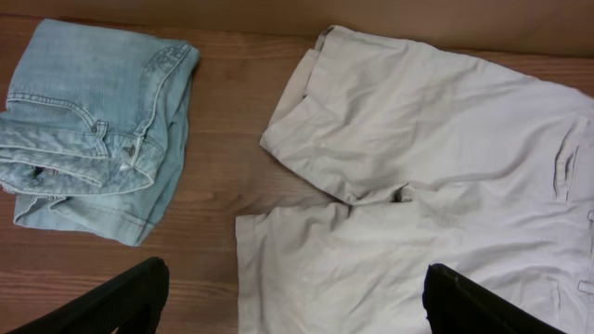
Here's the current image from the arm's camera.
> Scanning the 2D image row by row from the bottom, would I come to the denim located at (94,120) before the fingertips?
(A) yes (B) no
(B)
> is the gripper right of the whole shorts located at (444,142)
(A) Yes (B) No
(B)
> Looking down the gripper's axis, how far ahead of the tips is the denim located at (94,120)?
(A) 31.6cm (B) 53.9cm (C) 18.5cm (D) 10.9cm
(A)
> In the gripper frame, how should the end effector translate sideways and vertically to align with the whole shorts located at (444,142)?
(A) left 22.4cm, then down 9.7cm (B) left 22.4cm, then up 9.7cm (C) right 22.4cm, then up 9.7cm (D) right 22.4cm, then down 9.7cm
(D)
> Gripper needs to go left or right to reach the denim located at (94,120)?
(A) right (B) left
(B)
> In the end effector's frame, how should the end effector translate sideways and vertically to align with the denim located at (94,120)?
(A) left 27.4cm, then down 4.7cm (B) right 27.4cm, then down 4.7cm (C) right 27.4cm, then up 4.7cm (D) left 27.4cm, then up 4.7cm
(A)
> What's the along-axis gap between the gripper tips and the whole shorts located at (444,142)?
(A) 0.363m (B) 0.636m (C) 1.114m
(A)
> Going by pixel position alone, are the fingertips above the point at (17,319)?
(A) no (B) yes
(B)
